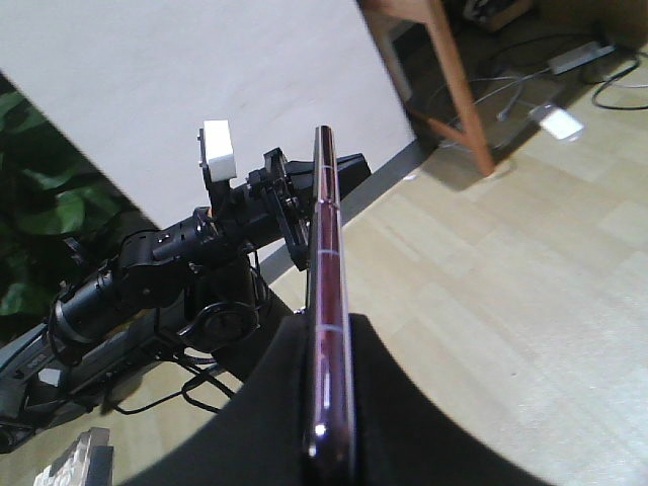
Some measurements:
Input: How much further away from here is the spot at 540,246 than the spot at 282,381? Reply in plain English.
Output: The range offset of the spot at 540,246 beyond the spot at 282,381 is 134 cm.
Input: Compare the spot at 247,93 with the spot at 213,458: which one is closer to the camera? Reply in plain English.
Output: Comparing the spot at 247,93 with the spot at 213,458, the nearer to the camera is the spot at 213,458.
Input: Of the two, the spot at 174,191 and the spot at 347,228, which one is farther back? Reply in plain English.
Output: From the camera's viewpoint, the farther of the spot at 174,191 and the spot at 347,228 is the spot at 347,228.
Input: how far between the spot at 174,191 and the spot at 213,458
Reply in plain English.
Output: The 3D distance between the spot at 174,191 and the spot at 213,458 comes to 153 cm.
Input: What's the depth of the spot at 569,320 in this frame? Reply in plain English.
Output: From the viewpoint of this photo, the spot at 569,320 is 125 cm away.
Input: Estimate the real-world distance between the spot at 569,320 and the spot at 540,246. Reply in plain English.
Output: The estimated distance from the spot at 540,246 to the spot at 569,320 is 25 cm.
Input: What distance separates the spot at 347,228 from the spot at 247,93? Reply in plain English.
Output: As the crow flies, the spot at 347,228 to the spot at 247,93 is 60 cm.
